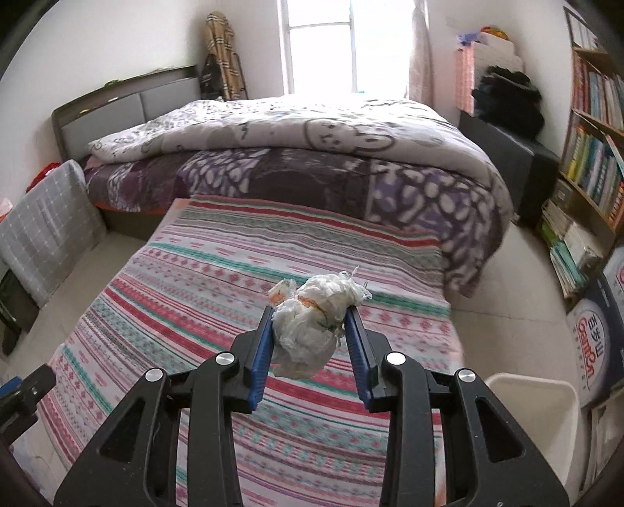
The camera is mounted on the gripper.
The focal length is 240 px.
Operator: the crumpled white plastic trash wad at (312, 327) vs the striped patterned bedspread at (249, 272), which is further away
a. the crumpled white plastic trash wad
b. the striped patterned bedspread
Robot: b. the striped patterned bedspread
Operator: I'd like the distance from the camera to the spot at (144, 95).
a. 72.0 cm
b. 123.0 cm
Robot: b. 123.0 cm
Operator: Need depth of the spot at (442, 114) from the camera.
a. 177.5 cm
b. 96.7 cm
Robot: a. 177.5 cm
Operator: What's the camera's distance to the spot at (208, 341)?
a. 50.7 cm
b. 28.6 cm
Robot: b. 28.6 cm
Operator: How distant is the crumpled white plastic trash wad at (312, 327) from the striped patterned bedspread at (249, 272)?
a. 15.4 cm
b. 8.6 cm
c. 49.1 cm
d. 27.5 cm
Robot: d. 27.5 cm
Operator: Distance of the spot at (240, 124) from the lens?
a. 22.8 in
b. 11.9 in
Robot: a. 22.8 in
